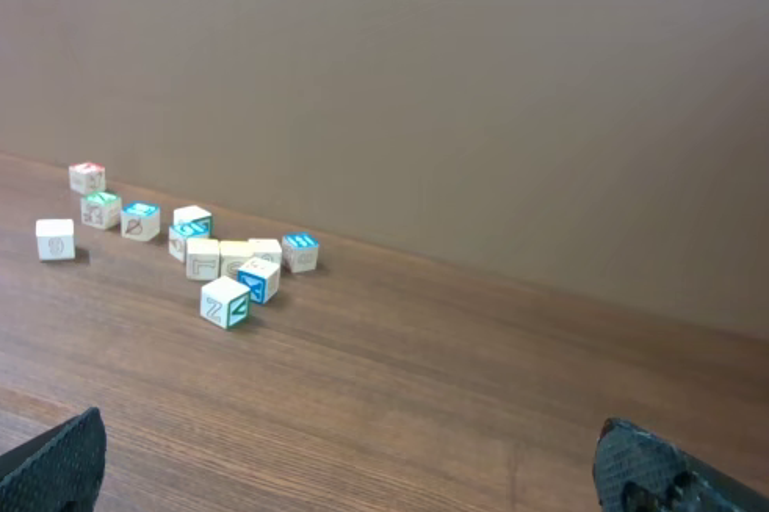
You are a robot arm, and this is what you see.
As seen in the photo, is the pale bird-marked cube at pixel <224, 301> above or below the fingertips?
In the photo, the pale bird-marked cube at pixel <224, 301> is above the fingertips.
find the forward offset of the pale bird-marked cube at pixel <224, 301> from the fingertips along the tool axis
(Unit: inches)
Approximately 11.5 in.
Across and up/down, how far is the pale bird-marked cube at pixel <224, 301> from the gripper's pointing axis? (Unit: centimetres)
The sideways and vertical offset from the gripper's axis to the pale bird-marked cube at pixel <224, 301> is 10.6 cm to the left and 13.8 cm down.
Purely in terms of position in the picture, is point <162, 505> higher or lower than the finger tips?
Point <162, 505> is lower in the picture.
